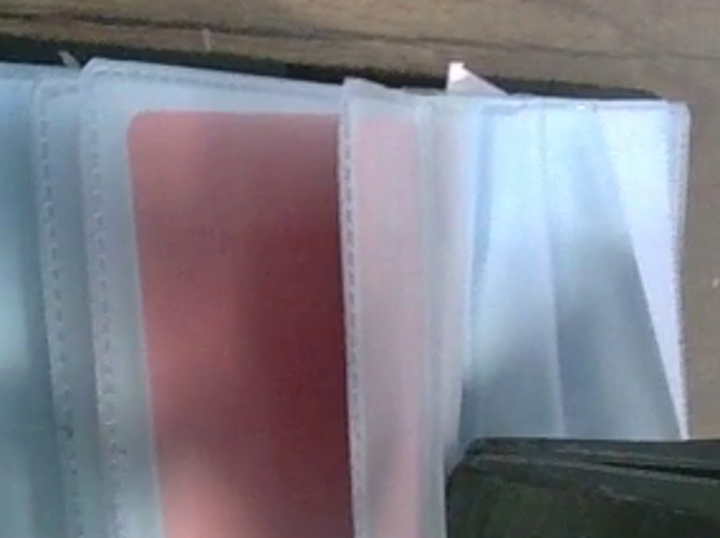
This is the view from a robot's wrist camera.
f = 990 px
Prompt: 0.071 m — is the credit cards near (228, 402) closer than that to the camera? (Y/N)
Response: N

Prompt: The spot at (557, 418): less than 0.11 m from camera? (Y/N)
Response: N

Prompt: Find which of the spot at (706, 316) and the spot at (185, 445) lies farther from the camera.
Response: spot at (706, 316)

